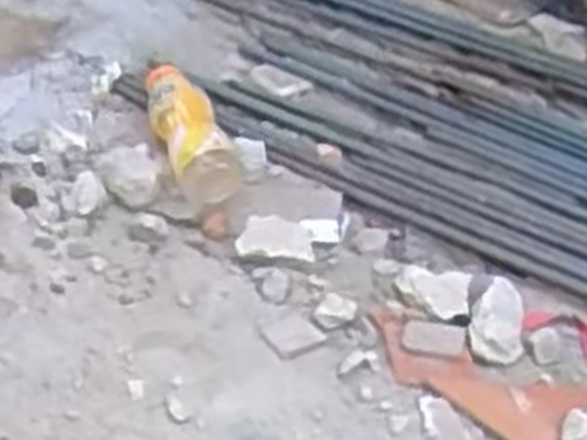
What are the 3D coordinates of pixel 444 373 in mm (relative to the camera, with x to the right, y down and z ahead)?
(116, 118, 902)

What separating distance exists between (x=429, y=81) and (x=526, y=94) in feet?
0.316

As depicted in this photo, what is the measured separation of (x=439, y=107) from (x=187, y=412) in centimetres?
45.9

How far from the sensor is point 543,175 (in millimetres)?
1066

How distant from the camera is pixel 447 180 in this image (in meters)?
1.052

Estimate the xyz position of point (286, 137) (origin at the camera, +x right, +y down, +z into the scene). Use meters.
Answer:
(-0.007, -0.079, 1.087)

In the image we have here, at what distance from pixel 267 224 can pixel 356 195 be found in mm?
97

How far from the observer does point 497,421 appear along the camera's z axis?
88.2cm

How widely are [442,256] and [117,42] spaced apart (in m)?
0.430

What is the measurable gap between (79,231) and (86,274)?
5.0 centimetres

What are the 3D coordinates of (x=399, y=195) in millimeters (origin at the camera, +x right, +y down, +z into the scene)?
(96, -23, 1042)

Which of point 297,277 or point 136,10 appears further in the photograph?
point 136,10

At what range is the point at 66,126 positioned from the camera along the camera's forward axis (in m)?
1.053

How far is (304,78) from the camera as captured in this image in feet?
3.809

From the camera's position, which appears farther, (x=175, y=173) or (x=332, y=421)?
(x=175, y=173)

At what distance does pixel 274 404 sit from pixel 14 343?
0.652 feet

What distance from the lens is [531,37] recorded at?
48.10 inches

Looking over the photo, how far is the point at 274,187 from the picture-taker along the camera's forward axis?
102.6 cm

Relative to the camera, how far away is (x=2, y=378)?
0.812 meters

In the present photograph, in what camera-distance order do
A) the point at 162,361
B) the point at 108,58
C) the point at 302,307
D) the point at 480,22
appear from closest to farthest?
the point at 162,361
the point at 302,307
the point at 108,58
the point at 480,22

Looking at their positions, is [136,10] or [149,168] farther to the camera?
[136,10]

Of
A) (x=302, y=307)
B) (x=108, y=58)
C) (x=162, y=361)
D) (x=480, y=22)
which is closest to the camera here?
(x=162, y=361)

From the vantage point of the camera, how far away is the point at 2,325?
854 millimetres
